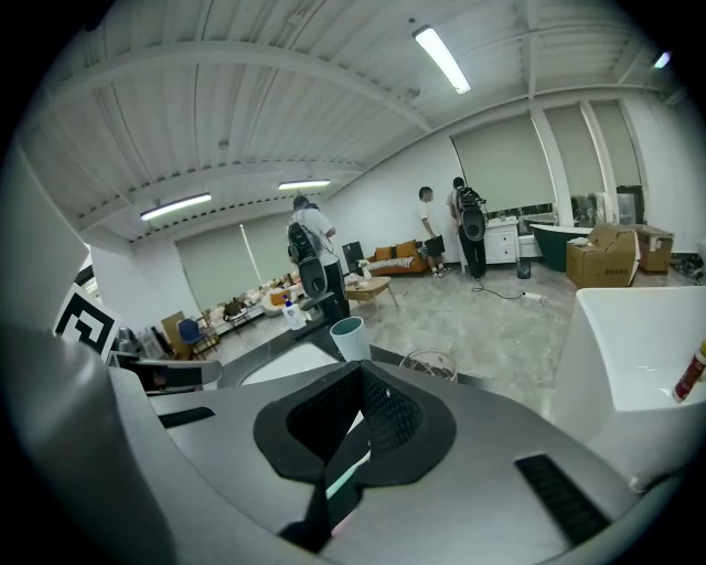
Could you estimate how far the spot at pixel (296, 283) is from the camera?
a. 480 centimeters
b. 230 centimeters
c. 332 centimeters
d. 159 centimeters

a

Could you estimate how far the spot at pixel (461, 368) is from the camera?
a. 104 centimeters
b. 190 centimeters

a

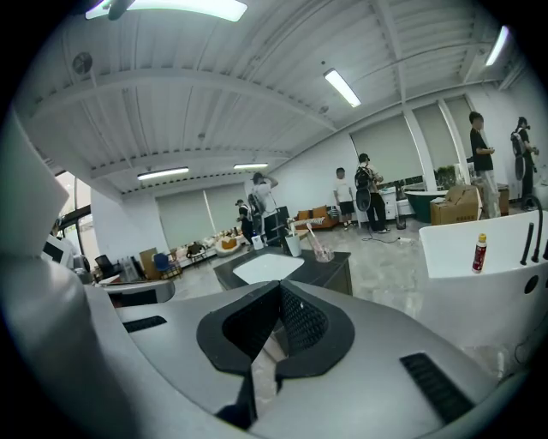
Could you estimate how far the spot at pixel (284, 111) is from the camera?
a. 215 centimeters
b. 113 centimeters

a

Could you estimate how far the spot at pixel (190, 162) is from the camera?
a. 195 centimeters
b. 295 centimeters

b

